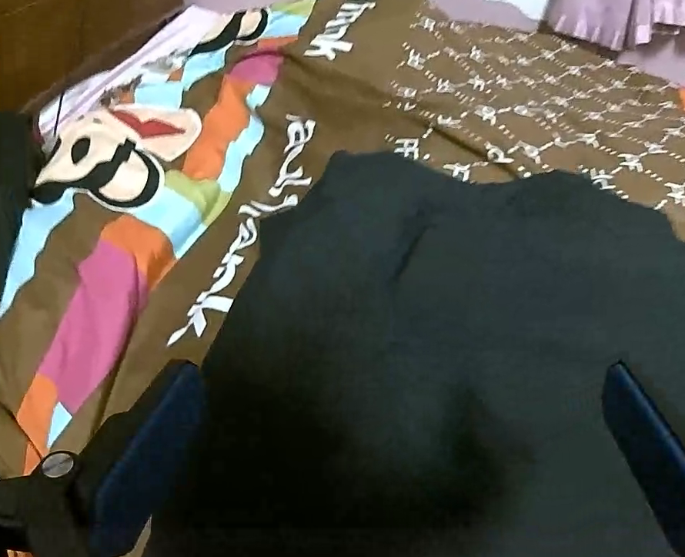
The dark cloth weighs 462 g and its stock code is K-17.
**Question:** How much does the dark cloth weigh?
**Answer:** 462 g

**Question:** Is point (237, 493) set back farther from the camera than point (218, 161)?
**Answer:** No.

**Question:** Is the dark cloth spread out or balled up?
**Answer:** Spread out, slightly wrinkled

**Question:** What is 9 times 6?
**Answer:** Nine times six is 54.

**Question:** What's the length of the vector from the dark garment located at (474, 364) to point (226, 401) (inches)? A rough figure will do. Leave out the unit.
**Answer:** 4

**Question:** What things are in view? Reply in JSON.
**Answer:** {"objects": ["dark cloth", "brown patterned bedspread", "two gripper fingers", "pinkish ruffled fabric"]}

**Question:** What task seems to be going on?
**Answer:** A gripper seems to be handling or folding a dark piece of cloth on a bed.

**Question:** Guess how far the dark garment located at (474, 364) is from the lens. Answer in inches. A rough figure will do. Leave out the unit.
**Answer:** 8

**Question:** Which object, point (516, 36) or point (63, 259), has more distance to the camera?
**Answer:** point (516, 36)

